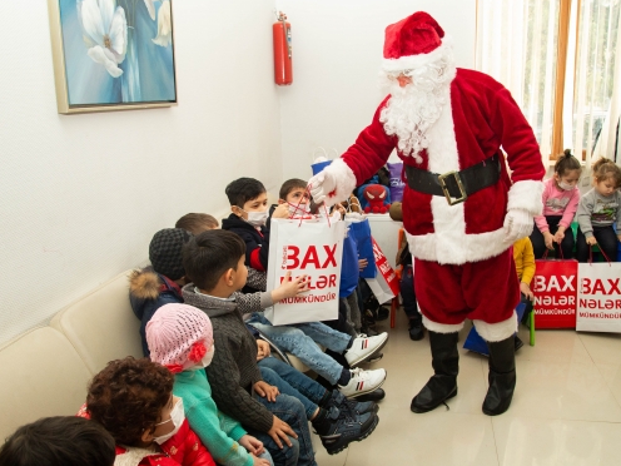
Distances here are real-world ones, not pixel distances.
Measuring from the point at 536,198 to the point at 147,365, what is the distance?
62.2 inches

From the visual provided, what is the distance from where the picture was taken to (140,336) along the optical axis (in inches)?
80.1

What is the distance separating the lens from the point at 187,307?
1.55 metres

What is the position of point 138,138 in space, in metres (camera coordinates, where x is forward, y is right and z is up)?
(2.46, -0.72, 0.40)

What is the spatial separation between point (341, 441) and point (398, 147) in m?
1.16

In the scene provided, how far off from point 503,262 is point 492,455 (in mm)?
756

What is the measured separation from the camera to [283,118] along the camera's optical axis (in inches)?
186

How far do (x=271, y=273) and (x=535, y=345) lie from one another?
5.97ft

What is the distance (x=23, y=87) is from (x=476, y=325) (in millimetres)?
1964

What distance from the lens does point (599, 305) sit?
331 cm

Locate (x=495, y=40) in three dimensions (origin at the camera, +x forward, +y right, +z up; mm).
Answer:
(4303, 1330, 1386)

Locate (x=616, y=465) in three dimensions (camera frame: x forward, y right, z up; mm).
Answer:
(2188, 1128, -857)

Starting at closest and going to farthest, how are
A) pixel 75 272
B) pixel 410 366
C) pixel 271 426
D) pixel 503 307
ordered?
pixel 271 426 → pixel 75 272 → pixel 503 307 → pixel 410 366

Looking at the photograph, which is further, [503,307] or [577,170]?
[577,170]

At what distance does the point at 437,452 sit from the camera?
230cm

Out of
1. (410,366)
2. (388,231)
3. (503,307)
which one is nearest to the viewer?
(503,307)

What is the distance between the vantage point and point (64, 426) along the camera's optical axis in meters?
1.03

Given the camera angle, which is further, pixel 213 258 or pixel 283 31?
pixel 283 31

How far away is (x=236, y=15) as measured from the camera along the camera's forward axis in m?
3.62

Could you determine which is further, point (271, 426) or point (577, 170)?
point (577, 170)

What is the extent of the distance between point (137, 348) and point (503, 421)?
5.10 ft

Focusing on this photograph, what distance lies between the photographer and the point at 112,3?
2.16 meters

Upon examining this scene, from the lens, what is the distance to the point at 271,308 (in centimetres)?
219
